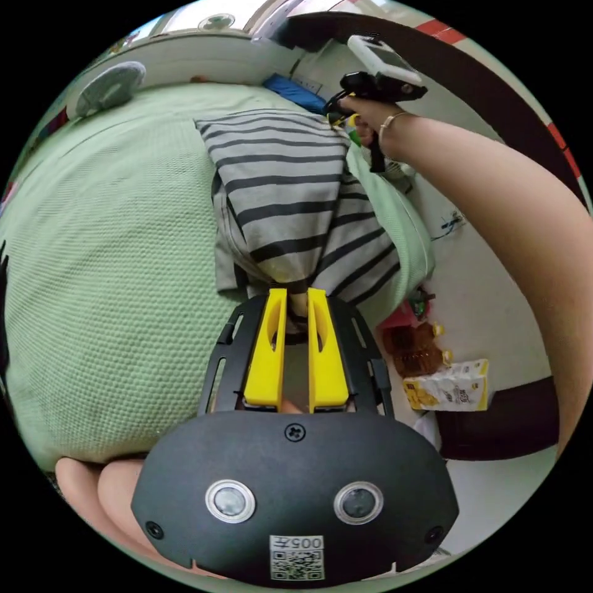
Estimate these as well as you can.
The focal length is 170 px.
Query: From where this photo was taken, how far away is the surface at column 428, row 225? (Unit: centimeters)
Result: 65 cm.
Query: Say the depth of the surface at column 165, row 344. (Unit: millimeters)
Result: 135 mm.
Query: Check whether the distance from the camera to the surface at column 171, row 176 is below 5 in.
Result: No.
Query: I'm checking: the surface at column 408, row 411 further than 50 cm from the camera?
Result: Yes.
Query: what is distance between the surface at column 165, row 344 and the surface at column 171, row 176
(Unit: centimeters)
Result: 24 cm.
